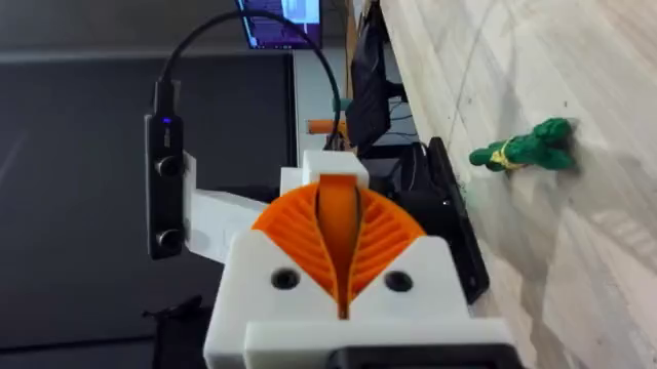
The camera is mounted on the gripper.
Distance of pixel x=509, y=294 from the lens? No need to be exact. The depth is 1 foot.
what is distance between pixel x=50, y=59 and pixel x=91, y=265
No need to be exact. Looks like 5 feet.
Depth estimate for pixel x=146, y=37, please. No need to be exact. That's 9 feet.
closer one? pixel x=91, y=265 / pixel x=263, y=68 Pretty sure it's pixel x=91, y=265.
i need the depth for pixel x=180, y=269
No need to be exact. Around 6 feet.
